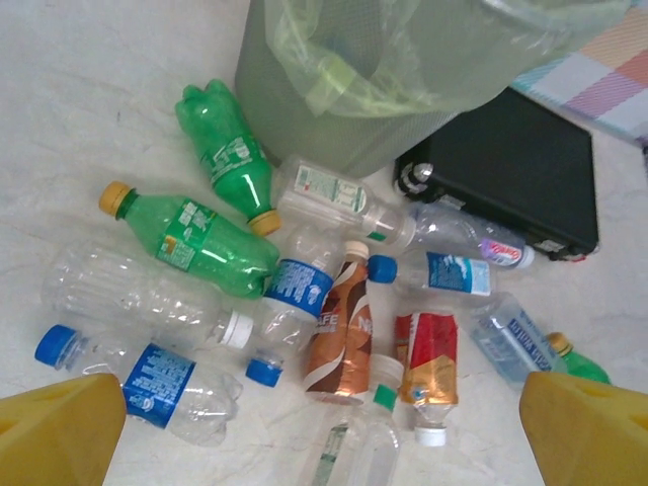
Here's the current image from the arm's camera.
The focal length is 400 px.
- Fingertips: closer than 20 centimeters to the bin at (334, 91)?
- No.
